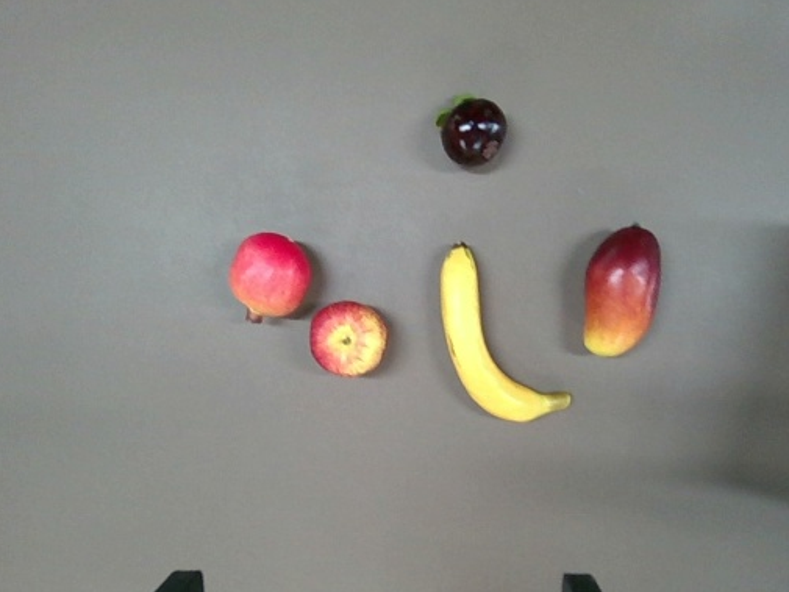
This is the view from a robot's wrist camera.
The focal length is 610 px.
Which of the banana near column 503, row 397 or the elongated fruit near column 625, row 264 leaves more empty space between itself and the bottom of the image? The elongated fruit
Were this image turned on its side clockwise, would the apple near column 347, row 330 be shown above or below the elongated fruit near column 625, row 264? Above
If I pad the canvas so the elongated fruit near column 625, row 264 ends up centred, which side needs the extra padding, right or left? Right
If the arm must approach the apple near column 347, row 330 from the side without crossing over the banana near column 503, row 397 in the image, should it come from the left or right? Left
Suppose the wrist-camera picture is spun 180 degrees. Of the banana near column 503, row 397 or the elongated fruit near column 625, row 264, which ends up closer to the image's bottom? The elongated fruit
